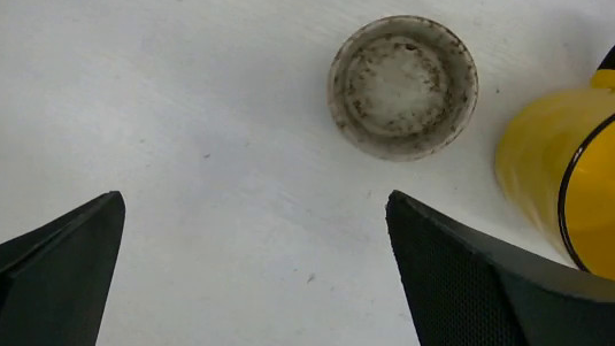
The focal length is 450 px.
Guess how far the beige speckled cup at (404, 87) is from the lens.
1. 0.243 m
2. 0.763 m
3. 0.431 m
1
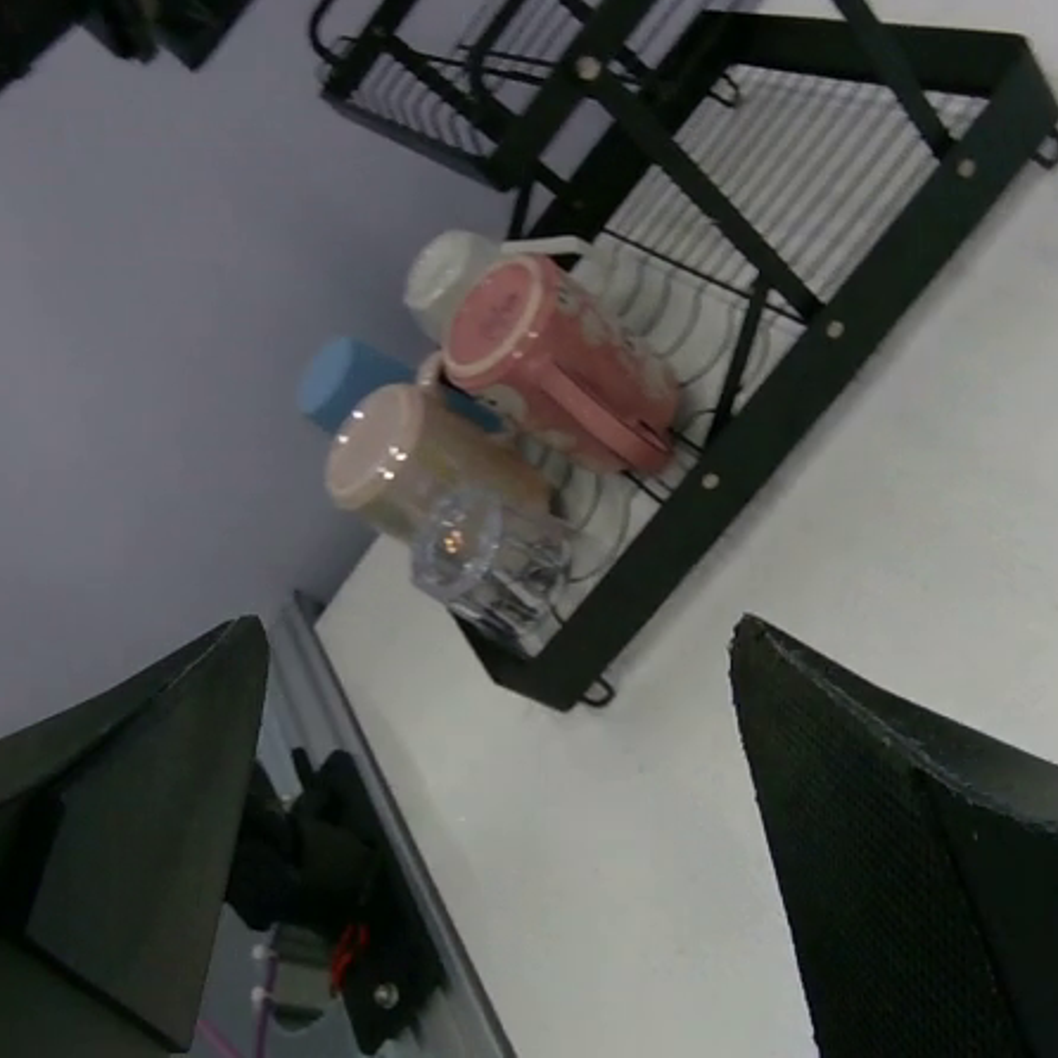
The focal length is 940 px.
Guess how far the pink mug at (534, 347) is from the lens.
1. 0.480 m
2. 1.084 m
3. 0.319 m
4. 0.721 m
1
